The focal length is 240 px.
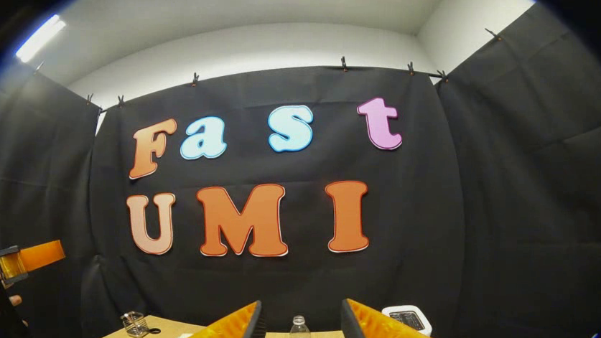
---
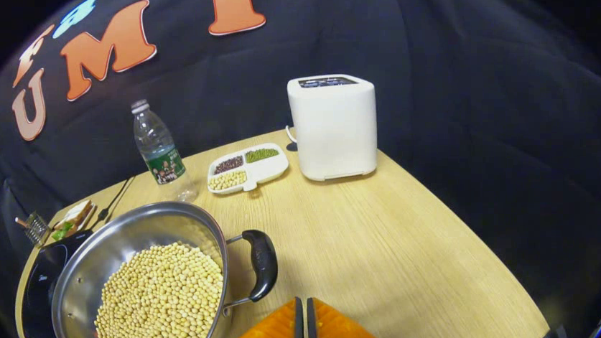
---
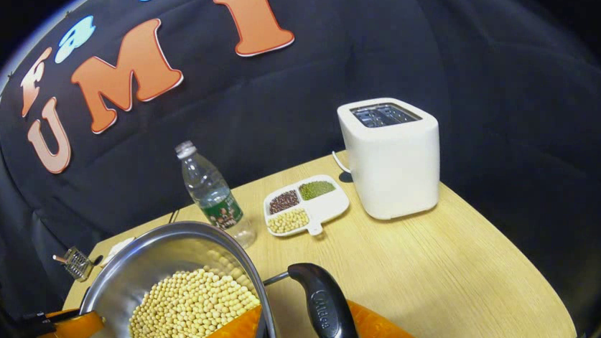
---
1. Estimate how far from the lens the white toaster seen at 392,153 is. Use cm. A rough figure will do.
27cm
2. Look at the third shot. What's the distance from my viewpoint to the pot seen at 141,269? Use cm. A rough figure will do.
20cm
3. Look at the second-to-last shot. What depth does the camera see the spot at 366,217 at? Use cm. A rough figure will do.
27cm
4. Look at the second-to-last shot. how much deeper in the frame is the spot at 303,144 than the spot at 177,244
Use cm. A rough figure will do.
8cm
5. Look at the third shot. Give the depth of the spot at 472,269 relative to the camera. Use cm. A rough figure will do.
19cm
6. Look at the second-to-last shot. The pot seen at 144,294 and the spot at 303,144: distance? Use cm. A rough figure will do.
30cm
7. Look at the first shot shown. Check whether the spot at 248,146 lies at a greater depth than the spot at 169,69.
no
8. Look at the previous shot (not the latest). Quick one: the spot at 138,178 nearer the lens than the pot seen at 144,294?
no
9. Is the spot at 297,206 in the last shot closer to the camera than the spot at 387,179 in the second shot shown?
no
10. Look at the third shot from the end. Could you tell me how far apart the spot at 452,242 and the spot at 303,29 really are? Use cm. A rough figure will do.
165cm
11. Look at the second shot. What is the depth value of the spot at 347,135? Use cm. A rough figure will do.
30cm
